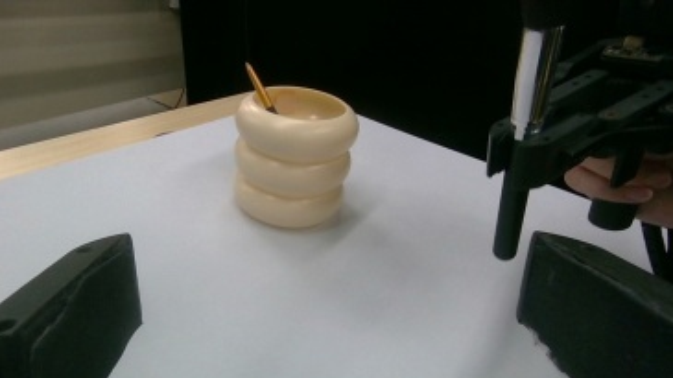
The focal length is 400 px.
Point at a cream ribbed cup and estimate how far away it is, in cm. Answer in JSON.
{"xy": [294, 142], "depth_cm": 29.9}
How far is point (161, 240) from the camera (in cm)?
32.0
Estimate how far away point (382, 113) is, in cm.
107.8
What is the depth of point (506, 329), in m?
0.284
